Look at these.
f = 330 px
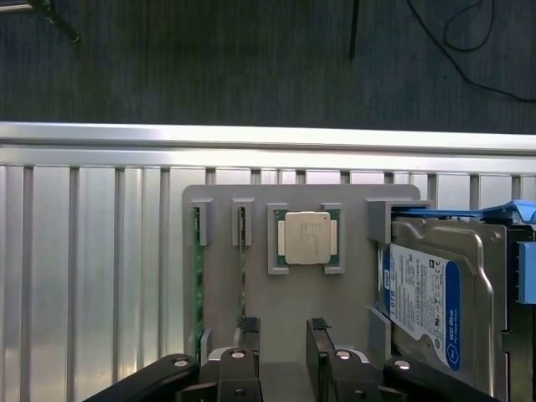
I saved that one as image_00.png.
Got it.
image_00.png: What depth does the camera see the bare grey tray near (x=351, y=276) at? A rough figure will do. 29cm
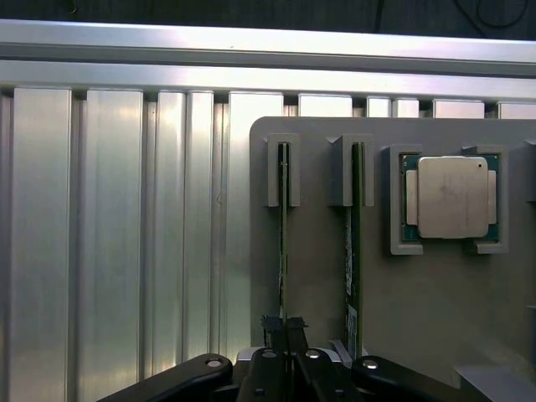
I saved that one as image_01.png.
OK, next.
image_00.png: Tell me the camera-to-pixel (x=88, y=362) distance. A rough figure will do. 29cm
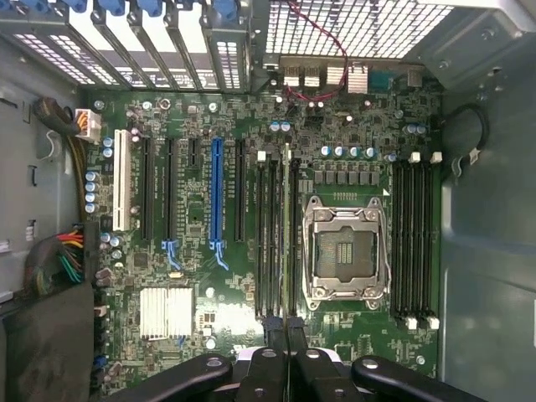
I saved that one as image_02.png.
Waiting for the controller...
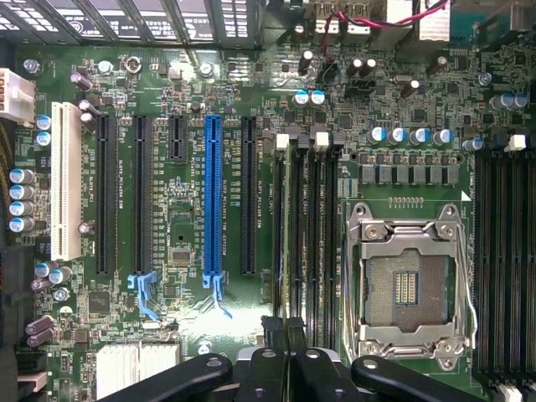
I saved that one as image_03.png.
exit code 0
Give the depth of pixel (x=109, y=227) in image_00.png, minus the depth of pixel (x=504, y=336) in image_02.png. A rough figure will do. 6cm
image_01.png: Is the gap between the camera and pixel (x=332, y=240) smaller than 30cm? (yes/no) Yes
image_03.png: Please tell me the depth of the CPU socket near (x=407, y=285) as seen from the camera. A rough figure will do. 20cm
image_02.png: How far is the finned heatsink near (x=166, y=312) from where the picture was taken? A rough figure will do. 29cm
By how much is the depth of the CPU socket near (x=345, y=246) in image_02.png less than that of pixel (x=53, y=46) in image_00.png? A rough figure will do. 81cm
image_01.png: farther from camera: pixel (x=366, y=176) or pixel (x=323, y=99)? Pixel (x=323, y=99)
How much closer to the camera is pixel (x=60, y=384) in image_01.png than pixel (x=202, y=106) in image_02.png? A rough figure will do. 11cm
